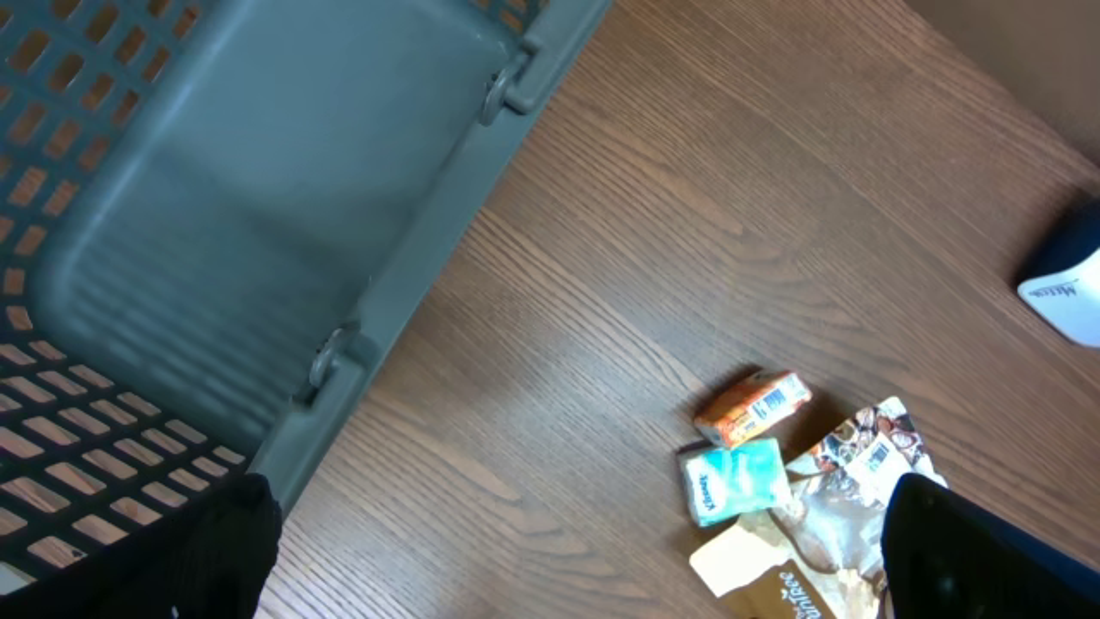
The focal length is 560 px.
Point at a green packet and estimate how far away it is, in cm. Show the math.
Location: (734, 478)
Opposite edges: (687, 491), (782, 467)
Apparent span = √((782 - 687)² + (491 - 467)²) = 98 px
Real span ≈ 7.6 cm
Depth = focal length × real span / apparent span = 560 × 7.6 / 98 = 43.4 cm
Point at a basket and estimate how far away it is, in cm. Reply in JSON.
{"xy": [258, 145], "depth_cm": 40.7}
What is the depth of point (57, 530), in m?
0.243
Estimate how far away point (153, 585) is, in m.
0.065
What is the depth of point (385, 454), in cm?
43.2
